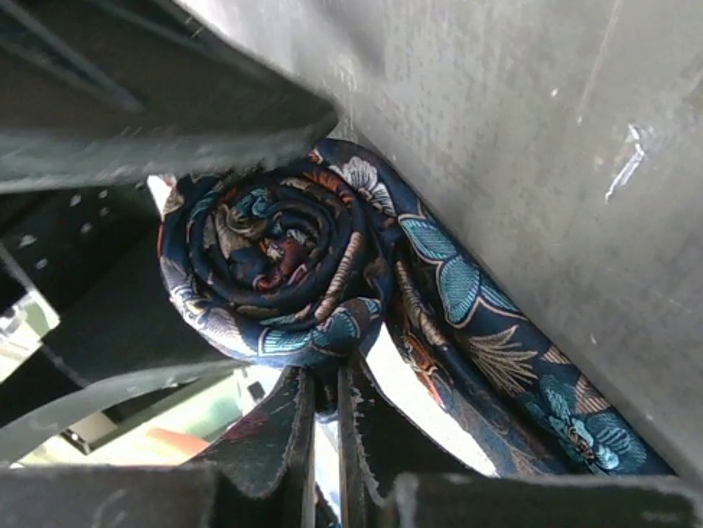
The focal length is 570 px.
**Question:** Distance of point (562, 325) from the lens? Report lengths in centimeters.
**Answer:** roughly 9.9 centimeters

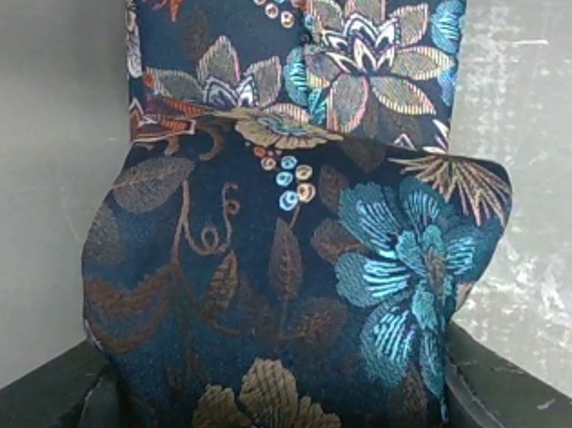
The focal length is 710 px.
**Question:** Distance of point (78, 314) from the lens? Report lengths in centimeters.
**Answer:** roughly 15.3 centimeters

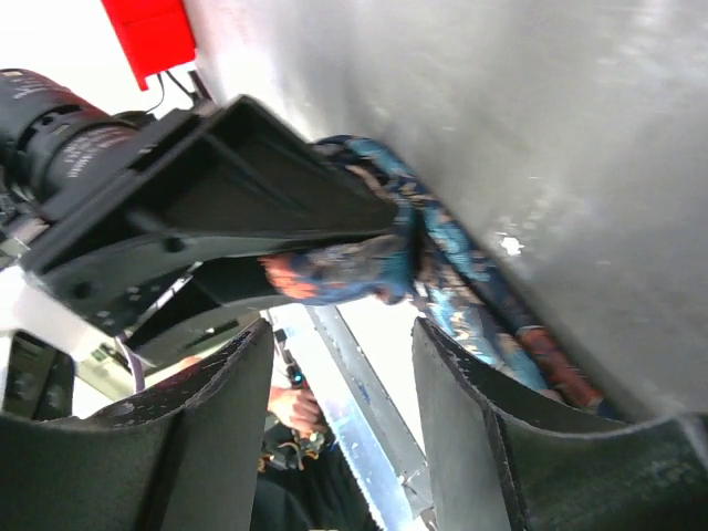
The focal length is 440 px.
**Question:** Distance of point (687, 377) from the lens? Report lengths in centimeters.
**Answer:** roughly 8.8 centimeters

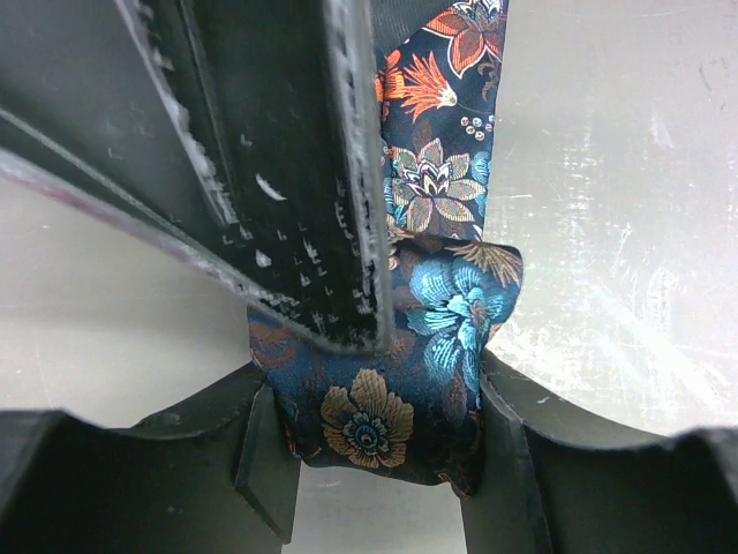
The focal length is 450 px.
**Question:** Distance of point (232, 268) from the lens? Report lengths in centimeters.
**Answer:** roughly 7.0 centimeters

